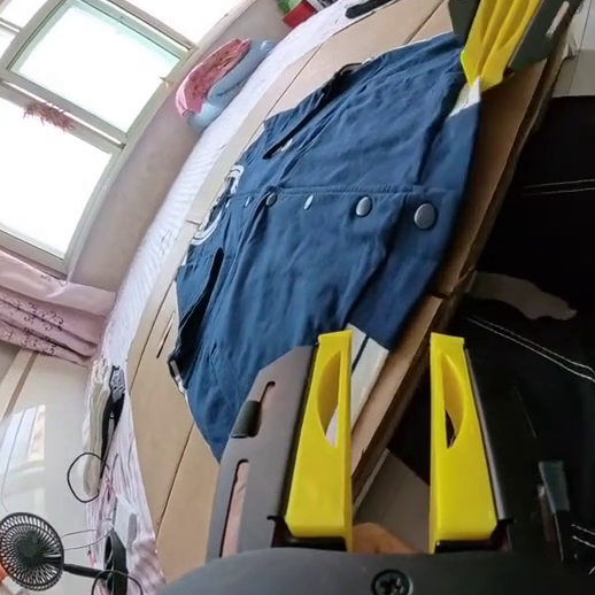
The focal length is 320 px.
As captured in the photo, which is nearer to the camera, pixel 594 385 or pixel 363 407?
pixel 594 385

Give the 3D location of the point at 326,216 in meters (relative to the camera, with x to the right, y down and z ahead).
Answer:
(0.035, -0.104, 0.412)

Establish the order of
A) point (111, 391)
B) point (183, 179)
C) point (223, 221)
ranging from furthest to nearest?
point (183, 179) > point (111, 391) > point (223, 221)

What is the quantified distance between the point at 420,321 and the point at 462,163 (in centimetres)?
15.8

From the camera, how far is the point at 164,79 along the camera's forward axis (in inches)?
110.61

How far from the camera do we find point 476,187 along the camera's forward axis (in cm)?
26.2

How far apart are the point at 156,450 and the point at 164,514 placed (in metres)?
0.155

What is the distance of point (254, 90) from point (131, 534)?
2.204 m

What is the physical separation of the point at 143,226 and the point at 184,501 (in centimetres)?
290.5

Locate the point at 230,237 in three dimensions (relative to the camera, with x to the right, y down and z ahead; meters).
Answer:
(-0.145, -0.128, 0.692)

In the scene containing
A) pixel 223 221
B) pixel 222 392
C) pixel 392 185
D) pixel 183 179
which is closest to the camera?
pixel 392 185

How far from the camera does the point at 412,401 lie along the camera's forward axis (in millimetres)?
264

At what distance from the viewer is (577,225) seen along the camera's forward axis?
0.233 meters

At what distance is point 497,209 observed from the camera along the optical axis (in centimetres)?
25.0

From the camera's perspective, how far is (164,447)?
0.614 metres

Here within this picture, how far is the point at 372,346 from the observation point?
27.4 centimetres

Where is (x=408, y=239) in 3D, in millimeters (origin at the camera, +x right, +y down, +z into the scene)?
(101, -56, 288)

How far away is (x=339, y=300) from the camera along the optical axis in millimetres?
320

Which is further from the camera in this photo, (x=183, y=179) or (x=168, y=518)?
(x=183, y=179)

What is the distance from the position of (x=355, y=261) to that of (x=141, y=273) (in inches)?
78.37

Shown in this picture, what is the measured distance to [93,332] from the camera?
2695 millimetres

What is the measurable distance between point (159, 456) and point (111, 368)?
99.1 centimetres

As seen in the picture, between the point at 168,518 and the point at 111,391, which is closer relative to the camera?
the point at 168,518
